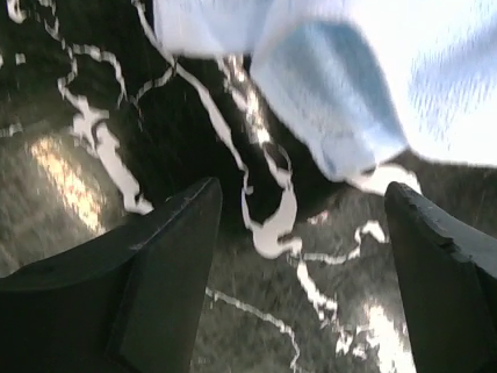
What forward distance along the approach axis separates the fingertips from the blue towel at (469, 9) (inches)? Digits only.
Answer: 1.8
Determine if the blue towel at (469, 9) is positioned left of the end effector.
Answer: No
